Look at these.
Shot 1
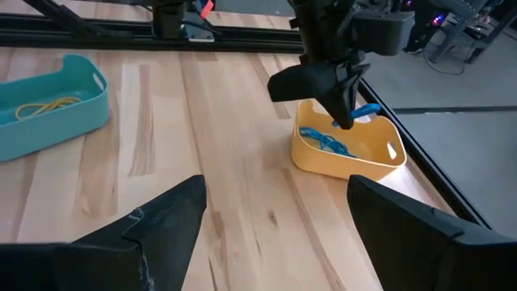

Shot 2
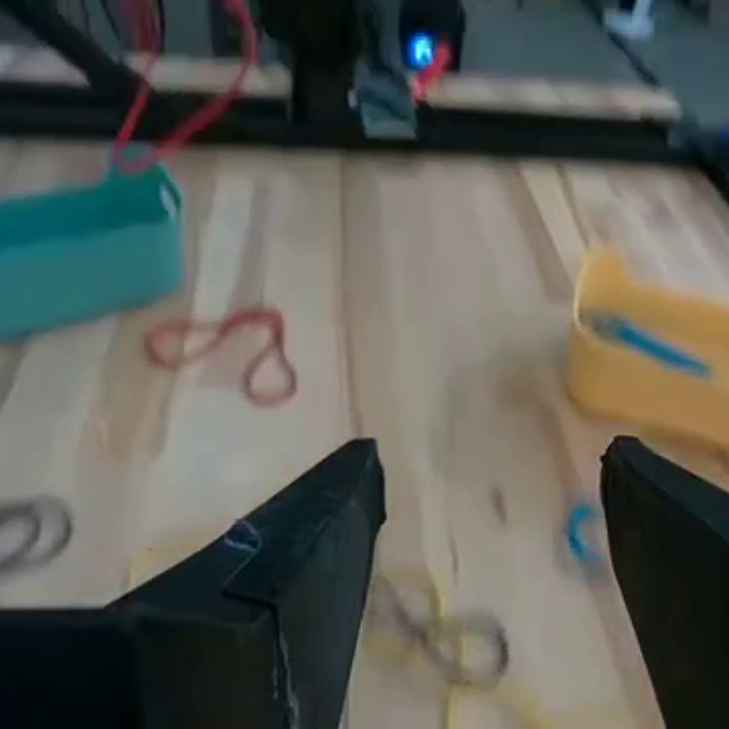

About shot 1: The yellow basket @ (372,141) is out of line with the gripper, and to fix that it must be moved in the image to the left.
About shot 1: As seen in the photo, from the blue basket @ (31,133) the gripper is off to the right.
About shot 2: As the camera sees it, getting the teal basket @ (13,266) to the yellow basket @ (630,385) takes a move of 33 cm right, 6 cm down and 1 cm forward.
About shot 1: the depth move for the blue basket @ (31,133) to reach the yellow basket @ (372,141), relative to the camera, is farther
